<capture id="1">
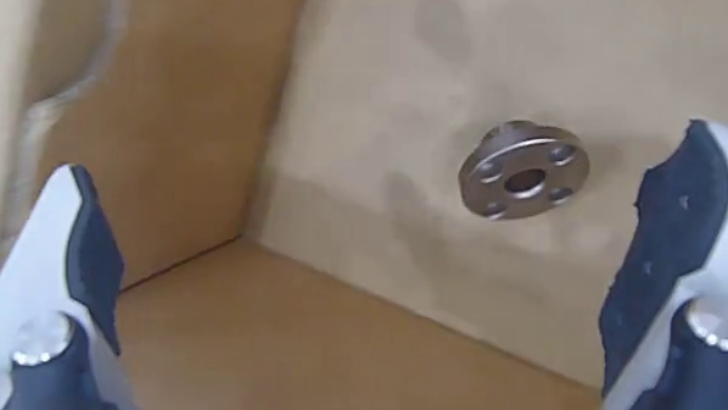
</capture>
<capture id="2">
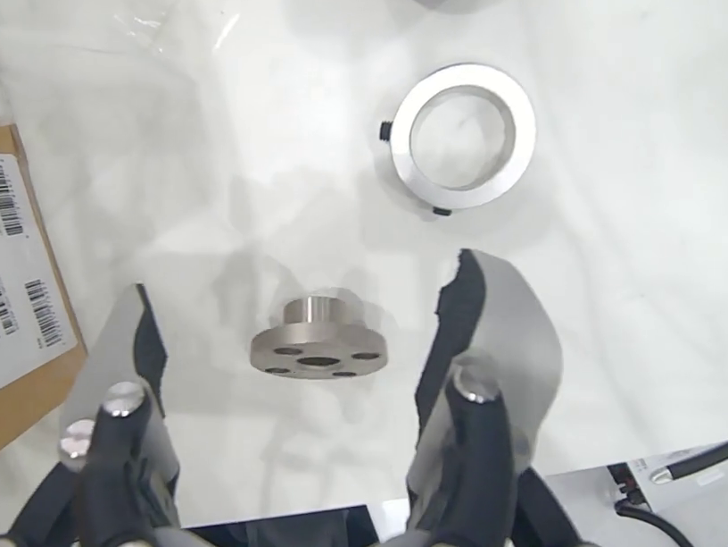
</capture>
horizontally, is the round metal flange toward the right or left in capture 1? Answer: Right
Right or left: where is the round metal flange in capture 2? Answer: Right
